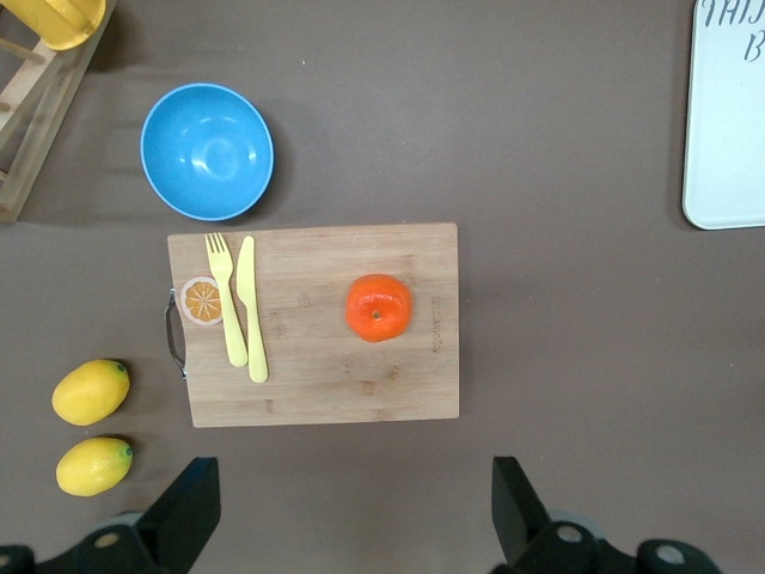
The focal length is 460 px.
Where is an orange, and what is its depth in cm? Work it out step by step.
Location: (378, 304)
Edge pixels: (378, 274), (378, 341)
Apparent size = 341 - 274 = 67 px
Physical size ≈ 7.2 cm
Distance from the camera = focal length × physical size / apparent size = 460 × 7.2 / 67 = 49.4 cm
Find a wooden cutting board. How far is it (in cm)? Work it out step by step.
Location: (330, 377)
Edge pixels: (184, 330), (458, 320)
Apparent size = √((458 - 184)² + (330 - 320)²) = 274 px
Physical size ≈ 32.4 cm
Distance from the camera = focal length × physical size / apparent size = 460 × 32.4 / 274 = 54.4 cm
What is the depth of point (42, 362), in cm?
56.4
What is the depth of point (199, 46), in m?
0.496
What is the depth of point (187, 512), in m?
0.126
